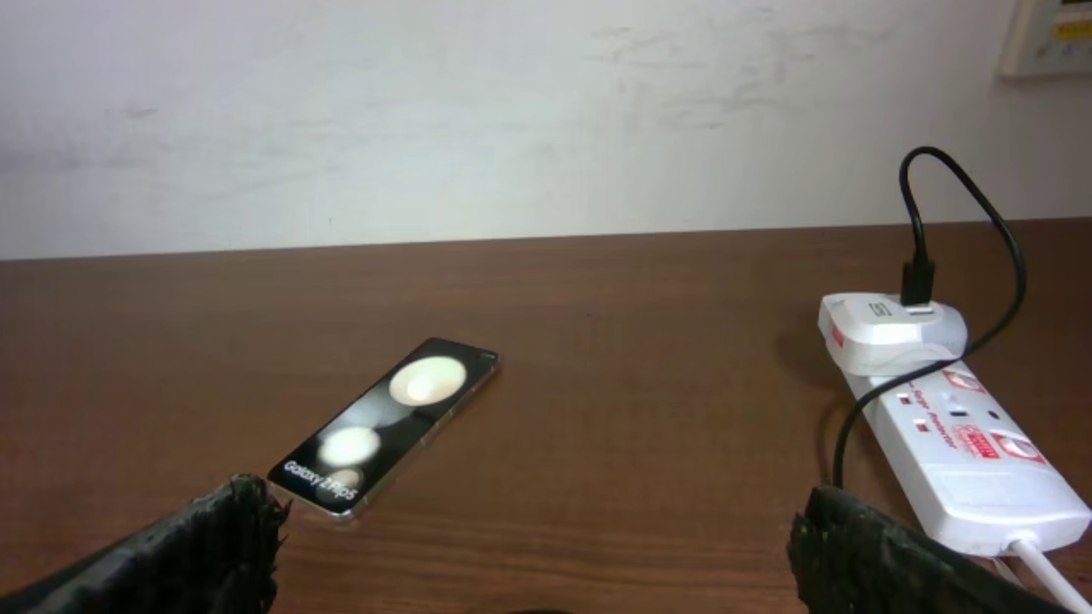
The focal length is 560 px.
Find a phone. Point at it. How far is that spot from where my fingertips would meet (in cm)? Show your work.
Where the fingertips would meet: pixel (540, 508), depth: about 9.5 cm
Phone: pixel (335, 469), depth: about 33.6 cm
Ahead = object depth - fingertip depth = 33.6 - 9.5 = 24.1 cm
Right of the fingertips: about -12.5 cm
Down from the fingertips: about 6.5 cm
Straight-line distance = sqrt(ahead^2 + right^2 + down^2) = sqrt(24.1^2 + (-12.5)^2 + 6.5^2) = 27.9 cm
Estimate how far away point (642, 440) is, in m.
0.34
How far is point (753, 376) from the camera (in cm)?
38.3
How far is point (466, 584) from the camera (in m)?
0.27
